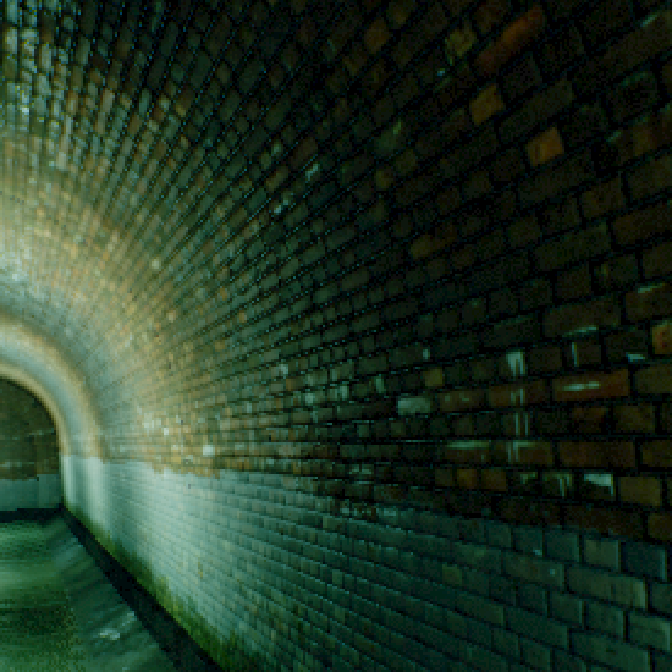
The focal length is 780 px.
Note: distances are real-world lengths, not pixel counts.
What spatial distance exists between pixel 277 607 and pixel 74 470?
15415 mm

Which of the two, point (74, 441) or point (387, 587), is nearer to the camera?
point (387, 587)

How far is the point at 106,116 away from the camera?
178 inches

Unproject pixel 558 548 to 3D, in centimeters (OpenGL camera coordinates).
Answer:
(66, -65, -235)

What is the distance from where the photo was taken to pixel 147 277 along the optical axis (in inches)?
246

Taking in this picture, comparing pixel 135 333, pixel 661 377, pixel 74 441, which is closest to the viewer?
pixel 661 377

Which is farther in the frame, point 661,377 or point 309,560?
point 309,560

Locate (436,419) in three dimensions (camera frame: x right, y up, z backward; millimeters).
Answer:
(362, -327, -2956)

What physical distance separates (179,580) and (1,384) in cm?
1909

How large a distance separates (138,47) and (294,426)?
2.02 meters

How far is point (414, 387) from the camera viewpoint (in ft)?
10.1

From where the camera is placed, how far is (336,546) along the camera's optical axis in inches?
152

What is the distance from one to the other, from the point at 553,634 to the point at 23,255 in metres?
7.36

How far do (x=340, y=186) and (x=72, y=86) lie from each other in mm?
2017

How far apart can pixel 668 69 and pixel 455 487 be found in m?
1.50

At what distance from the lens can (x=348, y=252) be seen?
11.2 feet

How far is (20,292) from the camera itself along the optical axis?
10119 mm

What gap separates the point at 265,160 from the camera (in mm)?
3672

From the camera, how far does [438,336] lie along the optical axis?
9.50 feet

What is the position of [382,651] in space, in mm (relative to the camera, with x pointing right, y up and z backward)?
(208, -1436, -3406)

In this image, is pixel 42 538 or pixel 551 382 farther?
pixel 42 538

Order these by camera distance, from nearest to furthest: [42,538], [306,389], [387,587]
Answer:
[387,587] < [306,389] < [42,538]

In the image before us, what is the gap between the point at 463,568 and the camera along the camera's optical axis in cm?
281
